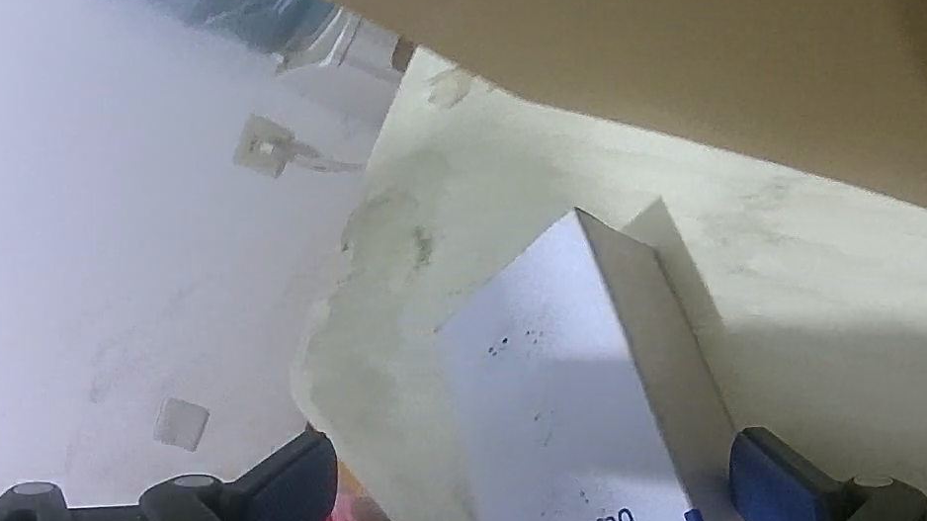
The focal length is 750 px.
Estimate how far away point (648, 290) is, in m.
0.178
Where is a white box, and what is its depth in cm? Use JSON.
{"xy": [591, 414], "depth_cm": 14.6}
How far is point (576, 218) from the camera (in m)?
0.164
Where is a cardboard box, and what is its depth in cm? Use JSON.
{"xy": [926, 27], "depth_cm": 8.4}
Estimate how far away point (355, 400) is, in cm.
30.3
